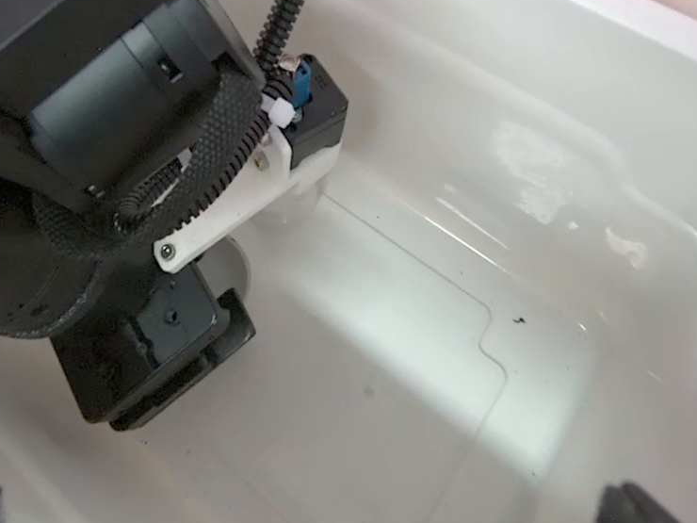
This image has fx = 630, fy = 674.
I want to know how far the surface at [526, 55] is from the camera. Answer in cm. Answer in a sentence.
Along the camera's viewing axis, the surface at [526, 55] is 23 cm out.

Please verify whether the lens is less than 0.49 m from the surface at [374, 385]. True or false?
True

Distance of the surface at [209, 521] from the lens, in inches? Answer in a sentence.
Relative to the camera, the surface at [209, 521] sits at a depth of 12 in.

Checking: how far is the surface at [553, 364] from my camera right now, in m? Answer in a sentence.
The surface at [553, 364] appears at a camera distance of 0.33 m.

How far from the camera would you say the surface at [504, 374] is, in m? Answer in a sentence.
The surface at [504, 374] has a depth from the camera of 0.33 m.

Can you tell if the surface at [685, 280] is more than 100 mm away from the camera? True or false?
True

